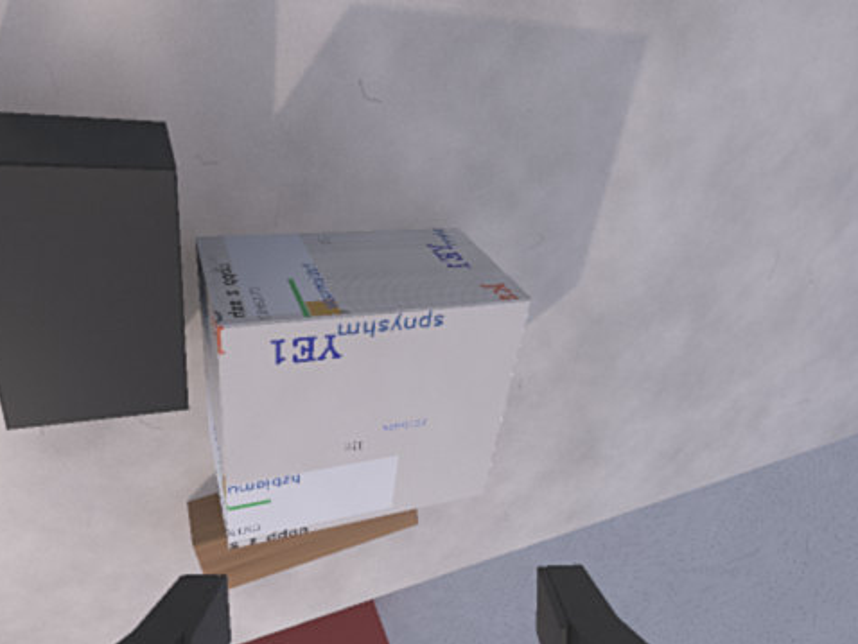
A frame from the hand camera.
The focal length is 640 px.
[INFO] side shift to align with the box @ (78, 266) (centimetres; use signs: + is right): -8
[INFO] gripper nearer the surface at (121, 147) vs the box @ (352, 374): box @ (352, 374)
[INFO] the box @ (78, 266) range from camera (centimetres): 17
